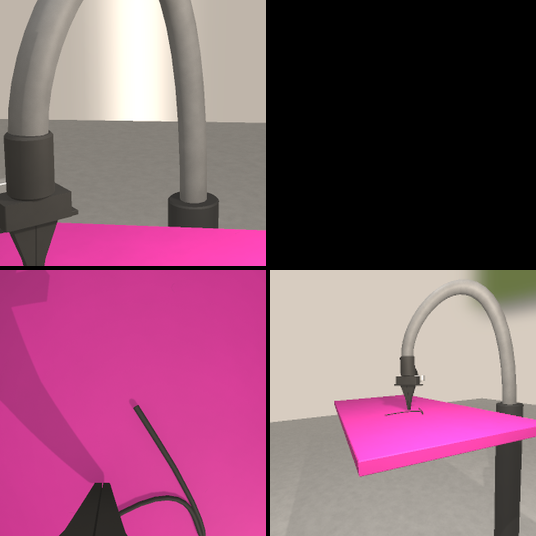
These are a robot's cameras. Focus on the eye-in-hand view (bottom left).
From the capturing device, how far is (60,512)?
4.65 inches

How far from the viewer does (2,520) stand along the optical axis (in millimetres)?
116

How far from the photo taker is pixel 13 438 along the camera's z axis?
0.363ft

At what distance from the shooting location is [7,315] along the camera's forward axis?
0.102 meters

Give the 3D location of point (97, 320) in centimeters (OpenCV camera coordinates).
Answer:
(-2.1, -5.1, 10.7)

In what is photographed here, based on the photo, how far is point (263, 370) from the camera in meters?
0.118

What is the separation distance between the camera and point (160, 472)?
0.392 feet

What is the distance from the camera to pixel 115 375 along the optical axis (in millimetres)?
111

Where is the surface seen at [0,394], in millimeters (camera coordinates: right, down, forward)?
(-90, -6, 107)

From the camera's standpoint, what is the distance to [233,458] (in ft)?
0.403

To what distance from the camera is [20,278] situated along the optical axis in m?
0.099
